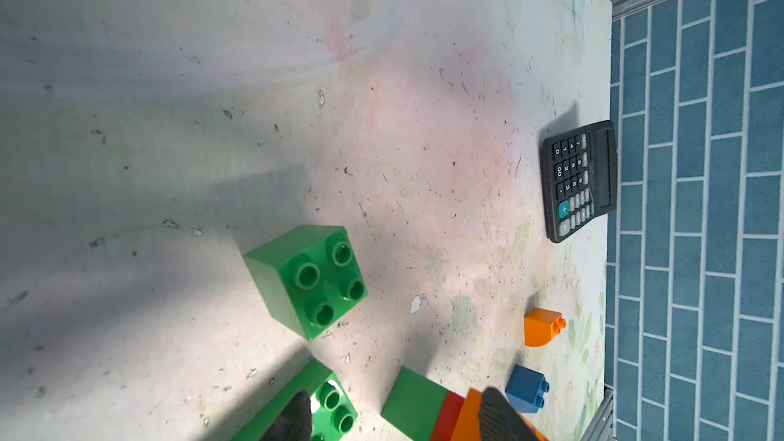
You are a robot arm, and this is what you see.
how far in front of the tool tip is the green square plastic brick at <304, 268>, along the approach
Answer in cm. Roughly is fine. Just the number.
3
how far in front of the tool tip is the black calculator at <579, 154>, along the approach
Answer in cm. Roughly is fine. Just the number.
30
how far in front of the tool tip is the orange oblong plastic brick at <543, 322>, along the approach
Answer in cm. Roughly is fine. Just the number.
17
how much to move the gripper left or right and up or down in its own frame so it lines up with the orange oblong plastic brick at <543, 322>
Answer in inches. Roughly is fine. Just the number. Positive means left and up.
-6, -6
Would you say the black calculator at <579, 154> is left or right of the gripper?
right
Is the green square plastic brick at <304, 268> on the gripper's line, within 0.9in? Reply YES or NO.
NO.
